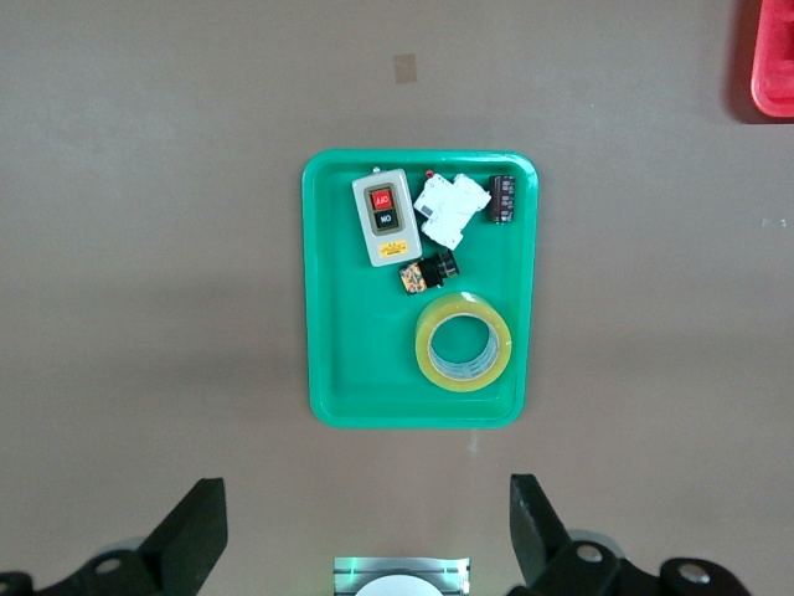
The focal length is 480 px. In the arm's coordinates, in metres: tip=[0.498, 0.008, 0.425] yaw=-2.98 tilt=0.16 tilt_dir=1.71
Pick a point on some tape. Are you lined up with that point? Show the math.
Tape: at (473, 375)
Spot straight below the gripper: (393, 269)
Offset right in the picture ≈ 0.093 m
Offset up in the picture ≈ -0.124 m
Picture right, in the arm's axes = (cos(yaw), sin(yaw)) = (cos(-2.98), sin(-2.98)) = (-0.987, -0.161)
Picture up, in the arm's axes = (-sin(yaw), cos(yaw)) = (0.161, -0.987)
Move = offset right * picture right + offset up * picture up = 0.093 * (-0.987, -0.161) + (-0.124) * (0.161, -0.987) = (-0.112, 0.107) m
Target = tip + move = (0.498, 0.008) + (-0.112, 0.107) = (0.386, 0.115) m
Distance to move = sqrt((-0.112)^2 + 0.107^2) = 0.155 m
Lined up (within 0.02 m)? 0.155 >= 0.02, so no
